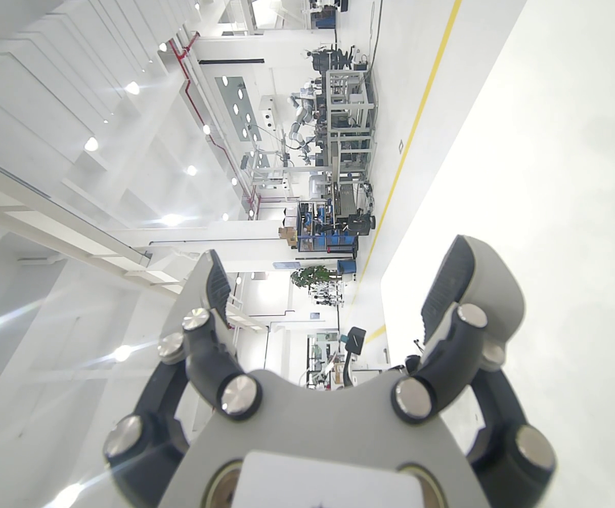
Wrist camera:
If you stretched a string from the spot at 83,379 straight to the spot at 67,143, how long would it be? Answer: 3.953 m.
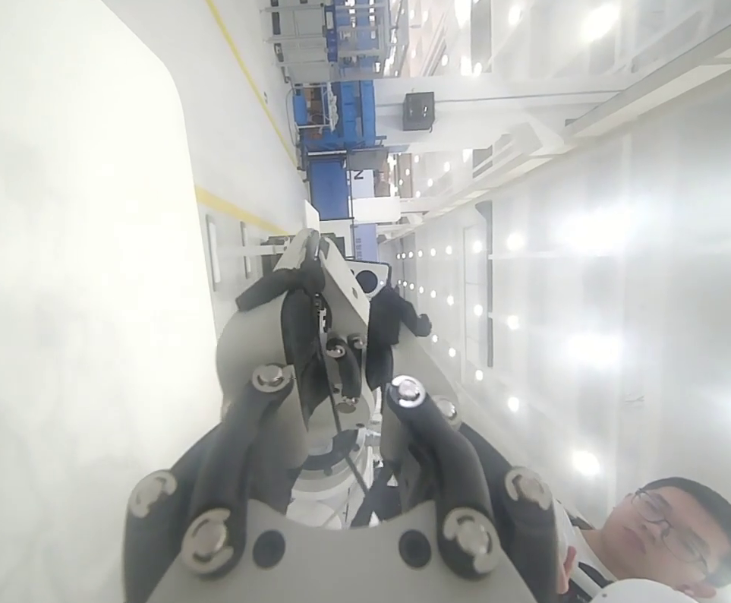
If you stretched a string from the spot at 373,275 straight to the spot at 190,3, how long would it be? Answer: 2.876 m.
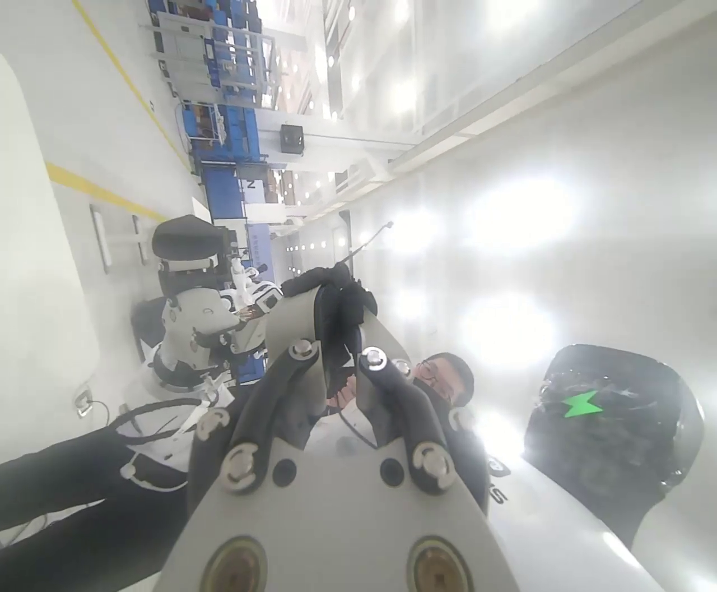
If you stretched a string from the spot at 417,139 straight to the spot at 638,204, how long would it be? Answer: 3.019 m.
